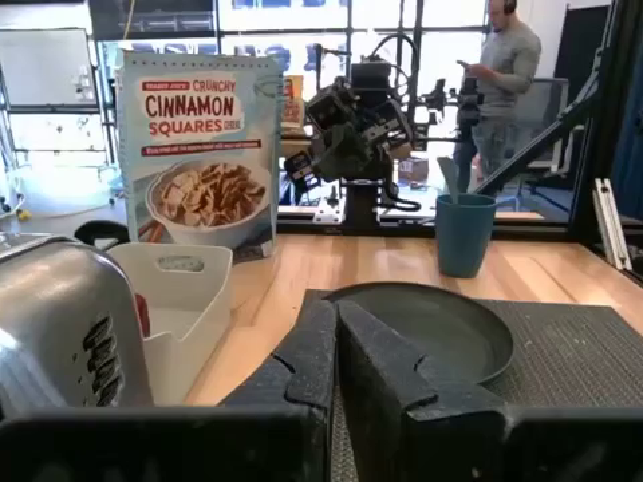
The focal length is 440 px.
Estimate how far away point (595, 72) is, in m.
0.651
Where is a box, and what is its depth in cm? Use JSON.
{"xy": [198, 106], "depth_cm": 54.2}
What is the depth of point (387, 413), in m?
0.065
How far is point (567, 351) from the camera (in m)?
0.423
